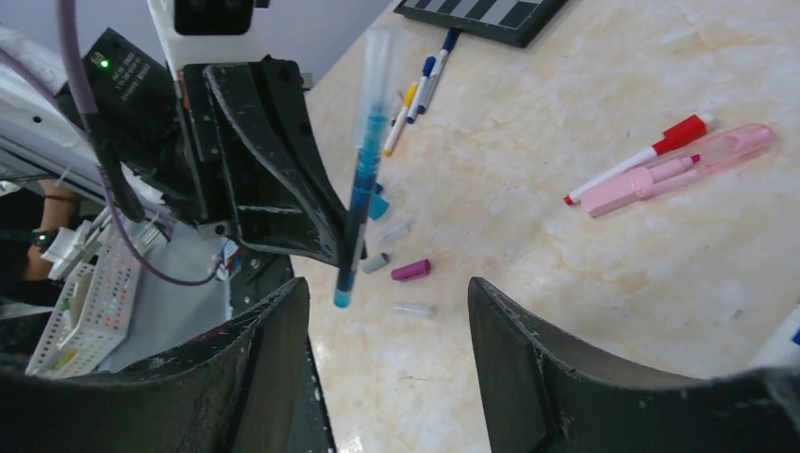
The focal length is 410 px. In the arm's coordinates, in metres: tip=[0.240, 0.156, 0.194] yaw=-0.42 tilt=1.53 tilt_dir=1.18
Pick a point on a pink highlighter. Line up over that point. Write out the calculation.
Pink highlighter: pixel (728, 148)
Where the gripper would land: (558, 396)
Offset right in the picture ≈ 0.151 m
Offset up in the picture ≈ 0.128 m
Picture right, in the arm's axes = (cos(yaw), sin(yaw)) = (cos(-0.42), sin(-0.42)) = (0.913, -0.408)
Picture up, in the arm's axes = (-sin(yaw), cos(yaw)) = (0.408, 0.913)
Move = offset right · picture right + offset up · picture up = 0.151 · (0.913, -0.408) + 0.128 · (0.408, 0.913) = (0.190, 0.055) m
Goal = tip + move = (0.240, 0.156) + (0.190, 0.055) = (0.430, 0.211) m
Distance to move = √(0.190² + 0.055²) = 0.198 m
Lined up before the move (within 0.02 m)? 0.198 ≥ 0.02, so no
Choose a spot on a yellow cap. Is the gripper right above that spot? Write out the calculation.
Yellow cap: pixel (412, 89)
Where the gripper would land: (558, 396)
Offset right in the picture ≈ -0.091 m
Offset up in the picture ≈ 0.400 m
Picture right, in the arm's axes = (cos(yaw), sin(yaw)) = (cos(-0.42), sin(-0.42)) = (0.913, -0.408)
Picture up, in the arm's axes = (-sin(yaw), cos(yaw)) = (0.408, 0.913)
Move = offset right · picture right + offset up · picture up = -0.091 · (0.913, -0.408) + 0.400 · (0.408, 0.913) = (0.080, 0.402) m
Goal = tip + move = (0.240, 0.156) + (0.080, 0.402) = (0.320, 0.558) m
Distance to move = √(0.080² + 0.402²) = 0.410 m
Lined up (within 0.02 m)? 0.410 ≥ 0.02, so no
